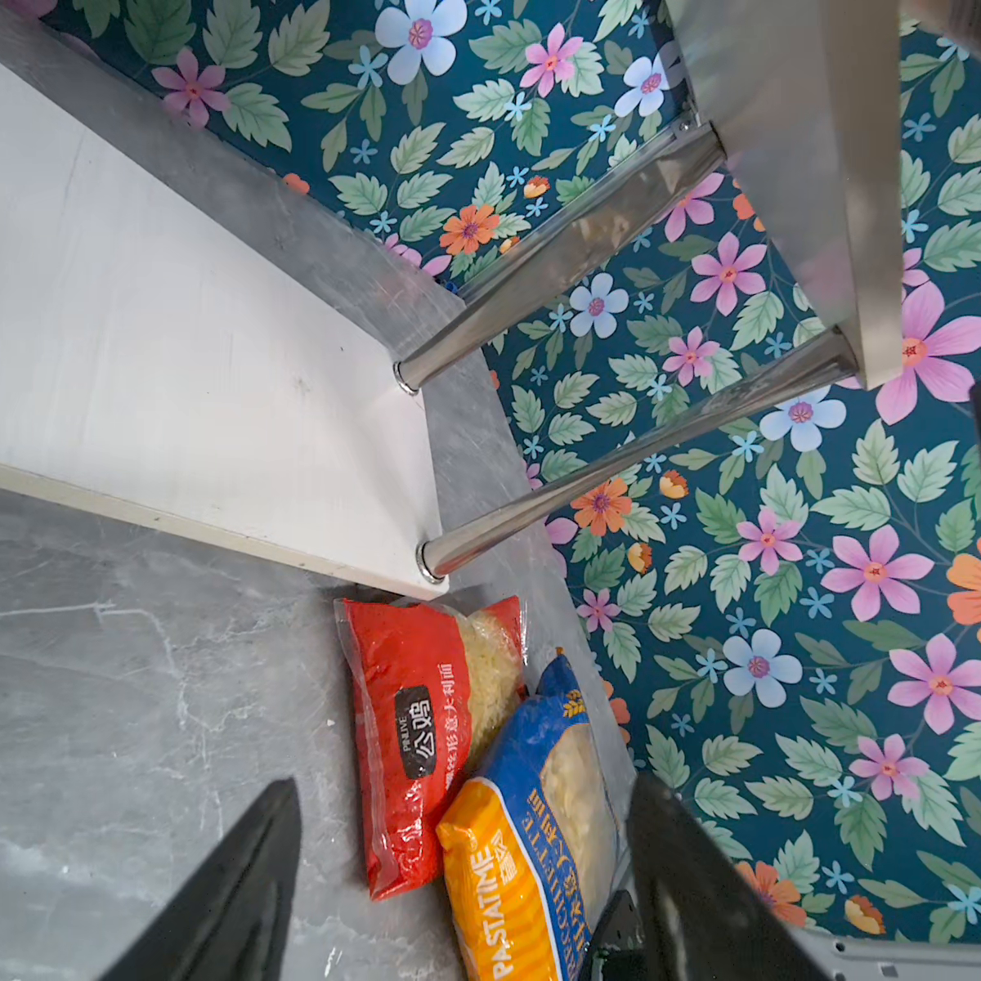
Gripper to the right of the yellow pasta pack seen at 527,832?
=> no
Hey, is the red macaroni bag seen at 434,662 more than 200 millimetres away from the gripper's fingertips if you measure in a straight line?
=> yes
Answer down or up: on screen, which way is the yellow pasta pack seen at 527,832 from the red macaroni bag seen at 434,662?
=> down
